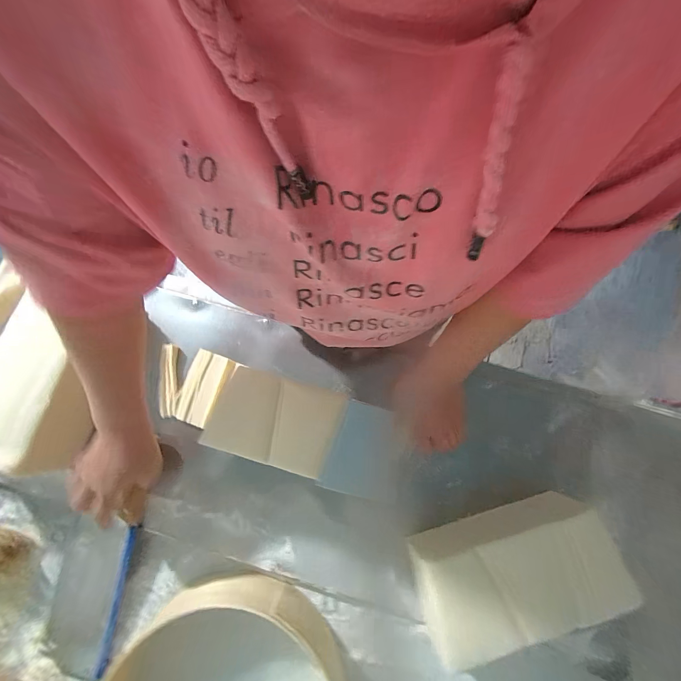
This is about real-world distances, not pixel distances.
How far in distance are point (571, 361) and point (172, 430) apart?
1.486 m

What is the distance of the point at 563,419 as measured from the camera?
1.558 feet

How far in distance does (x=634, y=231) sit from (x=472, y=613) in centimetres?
41.1

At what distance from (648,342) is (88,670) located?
185.8 centimetres

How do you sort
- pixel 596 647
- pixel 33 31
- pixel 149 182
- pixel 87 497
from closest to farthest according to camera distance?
pixel 33 31, pixel 149 182, pixel 87 497, pixel 596 647

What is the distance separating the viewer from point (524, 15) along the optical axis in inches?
4.11

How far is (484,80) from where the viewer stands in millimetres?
119

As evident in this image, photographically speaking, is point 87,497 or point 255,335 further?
point 255,335

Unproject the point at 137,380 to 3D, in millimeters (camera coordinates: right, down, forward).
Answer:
(-236, 46, 358)

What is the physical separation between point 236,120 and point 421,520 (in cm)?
50.6

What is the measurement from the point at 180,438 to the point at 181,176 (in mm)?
424

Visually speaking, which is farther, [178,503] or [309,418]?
[178,503]

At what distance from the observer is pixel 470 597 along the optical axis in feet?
1.139

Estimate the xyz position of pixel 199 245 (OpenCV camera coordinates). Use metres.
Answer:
(-0.103, -0.069, 0.225)

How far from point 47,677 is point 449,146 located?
2.495ft

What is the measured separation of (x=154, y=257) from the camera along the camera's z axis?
0.993ft

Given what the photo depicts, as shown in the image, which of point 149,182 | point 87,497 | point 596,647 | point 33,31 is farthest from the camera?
point 596,647

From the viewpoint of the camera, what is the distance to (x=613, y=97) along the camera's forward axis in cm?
13.7

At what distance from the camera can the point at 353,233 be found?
19.7 centimetres

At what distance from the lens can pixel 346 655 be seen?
42.0 centimetres

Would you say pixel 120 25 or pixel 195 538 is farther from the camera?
pixel 195 538

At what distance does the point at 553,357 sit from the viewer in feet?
4.350

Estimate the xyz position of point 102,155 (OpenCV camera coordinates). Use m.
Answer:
(-0.126, -0.098, 0.163)
